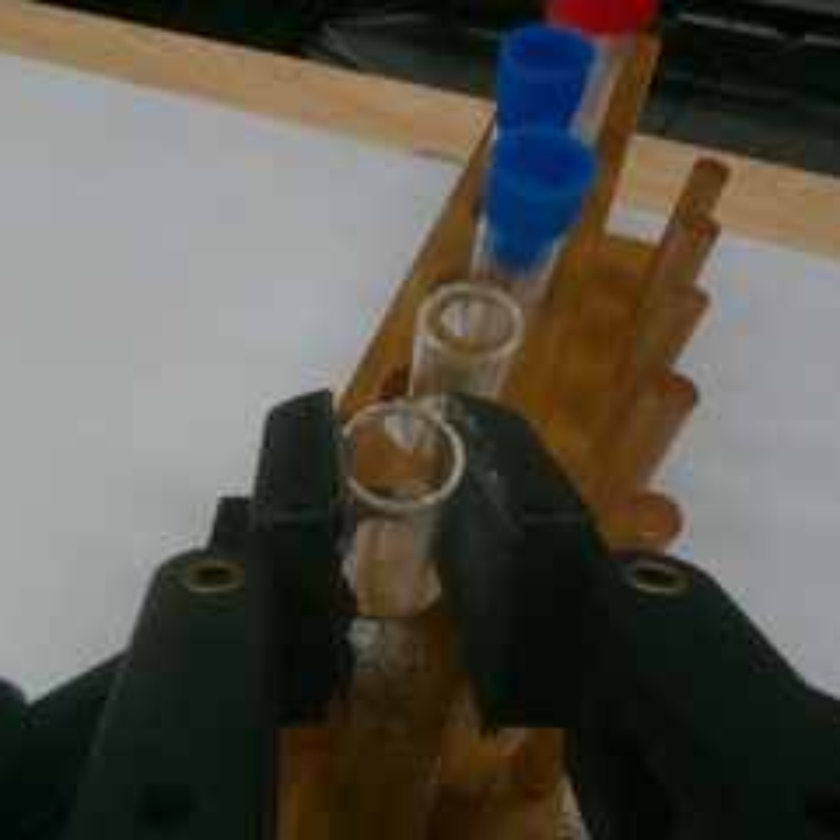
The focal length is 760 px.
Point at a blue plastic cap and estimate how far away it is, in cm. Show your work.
Pixel: (544, 50)
Endpoints: (498, 78), (586, 78)
Apparent size = 586 - 498 = 88 px
Actual size ≈ 1.5 cm
Depth = focal length · actual size / apparent size = 760 · 1.5 / 88 = 13.0 cm
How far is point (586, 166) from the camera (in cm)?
11.6
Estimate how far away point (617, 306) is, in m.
0.25
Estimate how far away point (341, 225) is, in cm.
30.7
